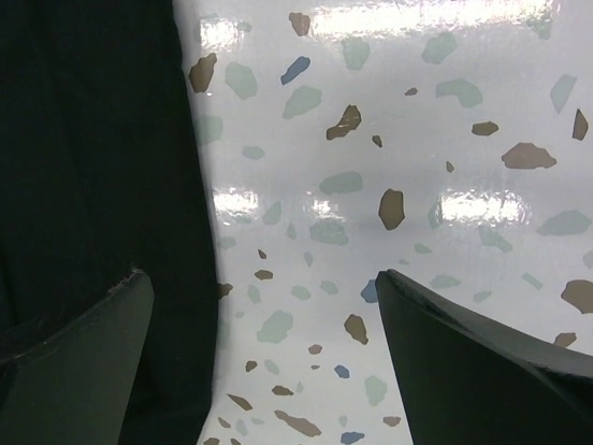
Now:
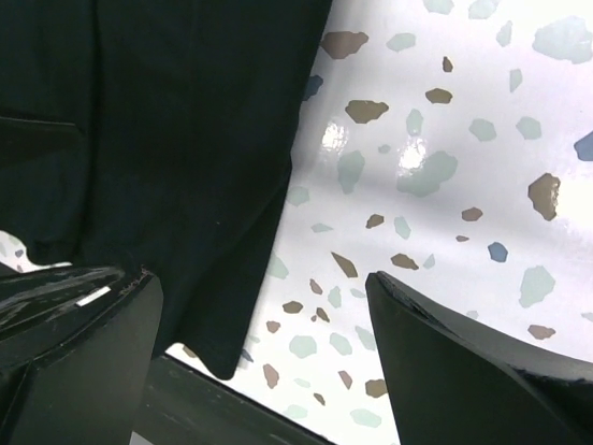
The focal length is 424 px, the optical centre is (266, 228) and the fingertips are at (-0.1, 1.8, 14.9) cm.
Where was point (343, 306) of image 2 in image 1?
[250, 433]
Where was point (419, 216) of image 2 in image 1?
[280, 356]
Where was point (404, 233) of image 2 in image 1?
[274, 370]
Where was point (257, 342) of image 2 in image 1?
out of view
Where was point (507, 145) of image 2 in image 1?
[320, 300]
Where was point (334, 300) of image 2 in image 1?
[241, 430]
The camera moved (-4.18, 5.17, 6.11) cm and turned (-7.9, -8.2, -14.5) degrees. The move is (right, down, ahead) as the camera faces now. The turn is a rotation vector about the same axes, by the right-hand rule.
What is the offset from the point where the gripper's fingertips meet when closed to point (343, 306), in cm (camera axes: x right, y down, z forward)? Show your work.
In image 1: (250, 433)
Lens distortion: small
With the camera's turn undone = (250, 433) rotated by (7.9, 8.2, 14.5) degrees = (269, 363)
Shift in x = 269 - 343 = -74 px
Pixels from centre = 269 - 266 = 3 px
Depth = (focal length * move right - pixels from centre * move ahead) / shift = (424 * (-4.18) - 3 * 6.11) / (-74) = (-1772.32 - 18.33) / (-74) = -1790.65 / (-74) = 24.2 cm
Right of the camera = (x - centre x) * depth / focal length = (343 - 266) * 24.2 / 424 = 4.4 cm
Down from the camera = (y - centre y) * depth / focal length = (306 - 228) * 24.2 / 424 = 4.5 cm
From the fingertips = (right, down, depth) - fingertips = (4.4, 4.5, 24.2) - (-0.1, 1.8, 14.9) = (4.5, 2.7, 9.3) cm
Would the fingertips close on that exact spot? no
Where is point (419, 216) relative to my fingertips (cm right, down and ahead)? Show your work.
In image 1: (280, 356)
Lens distortion: small
With the camera's turn undone = (280, 356) rotated by (7.9, 8.2, 14.5) degrees = (315, 303)
Shift in x = 315 - 419 = -104 px
Pixels from centre = 315 - 266 = 49 px
Depth = (focal length * move right - pixels from centre * move ahead) / shift = (424 * (-4.18) - 49 * 6.11) / (-104) = (-1772.32 - 299.39) / (-104) = -2071.71 / (-104) = 19.9 cm
Right of the camera = (x - centre x) * depth / focal length = (419 - 266) * 19.9 / 424 = 7.2 cm
Down from the camera = (y - centre y) * depth / focal length = (216 - 228) * 19.9 / 424 = -0.6 cm
From the fingertips = (right, down, depth) - fingertips = (7.2, -0.6, 19.9) - (-0.1, 1.8, 14.9) = (7.3, -2.4, 5.0) cm
Would the fingertips close on that exact spot? no
